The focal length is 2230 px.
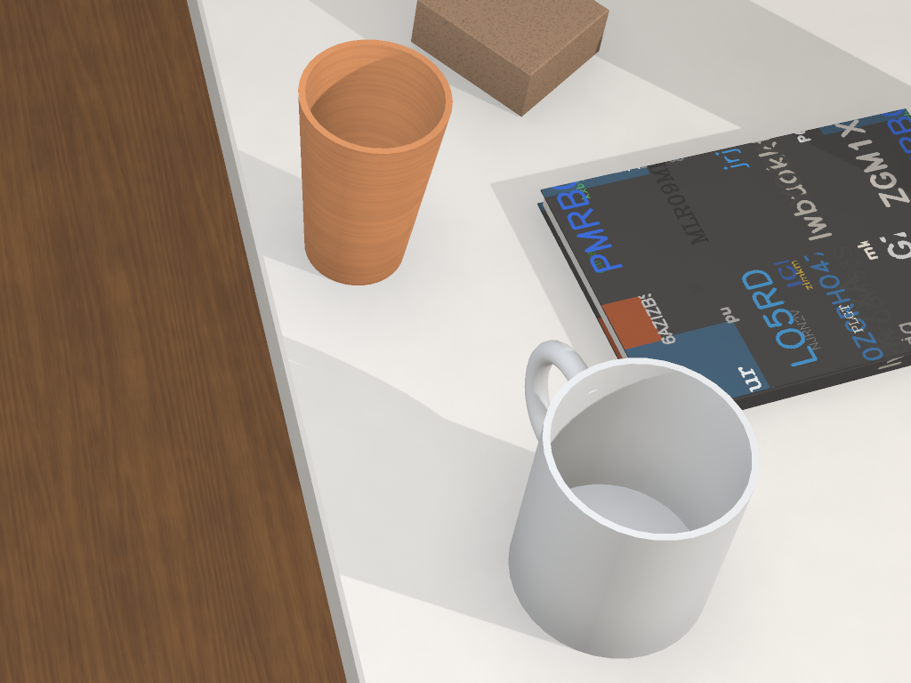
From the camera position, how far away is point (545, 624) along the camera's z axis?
36.03 inches

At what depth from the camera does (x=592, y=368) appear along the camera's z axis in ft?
2.91

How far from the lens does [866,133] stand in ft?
3.60

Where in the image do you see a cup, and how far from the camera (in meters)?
[360, 181], 0.947 meters

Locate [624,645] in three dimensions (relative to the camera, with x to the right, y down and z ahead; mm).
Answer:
(69, 124, 907)

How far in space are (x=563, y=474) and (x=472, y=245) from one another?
143 millimetres

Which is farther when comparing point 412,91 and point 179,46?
point 179,46

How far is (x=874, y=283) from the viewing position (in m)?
1.04

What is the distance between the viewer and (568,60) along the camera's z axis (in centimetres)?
109.8

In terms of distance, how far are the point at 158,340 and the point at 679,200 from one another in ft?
3.54

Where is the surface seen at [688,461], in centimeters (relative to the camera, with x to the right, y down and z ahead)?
(9.7, 5.0, 92.8)

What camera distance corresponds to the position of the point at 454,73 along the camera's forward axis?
3.621ft

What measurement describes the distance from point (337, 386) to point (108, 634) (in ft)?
3.12

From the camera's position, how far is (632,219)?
1.05 m

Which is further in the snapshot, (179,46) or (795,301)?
(179,46)

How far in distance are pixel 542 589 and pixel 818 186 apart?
283 millimetres

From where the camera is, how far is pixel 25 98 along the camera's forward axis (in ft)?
7.29

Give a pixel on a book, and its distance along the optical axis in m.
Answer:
[753,258], 1.041 m

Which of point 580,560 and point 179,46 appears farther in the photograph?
point 179,46
